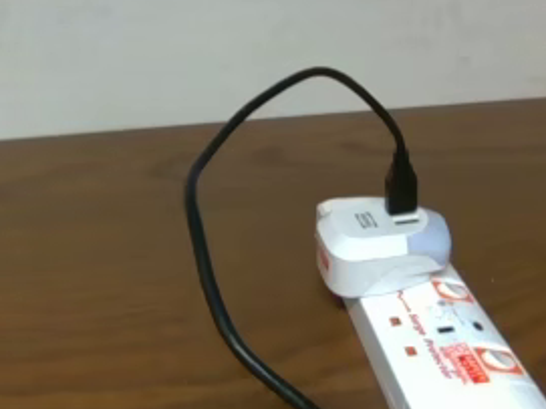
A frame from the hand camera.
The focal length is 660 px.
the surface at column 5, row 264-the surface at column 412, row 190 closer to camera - The surface at column 412, row 190
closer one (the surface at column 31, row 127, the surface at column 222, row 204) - The surface at column 222, row 204
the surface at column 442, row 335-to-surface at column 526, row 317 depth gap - 2.1 inches
